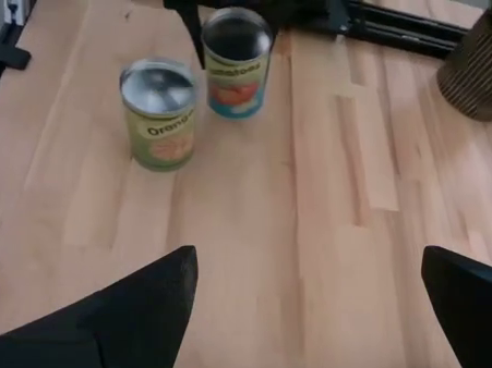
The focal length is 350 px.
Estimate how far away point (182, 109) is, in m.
0.31
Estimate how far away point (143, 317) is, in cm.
7.1
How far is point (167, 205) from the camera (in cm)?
36.7
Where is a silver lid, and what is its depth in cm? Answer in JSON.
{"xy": [157, 83], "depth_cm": 31.1}
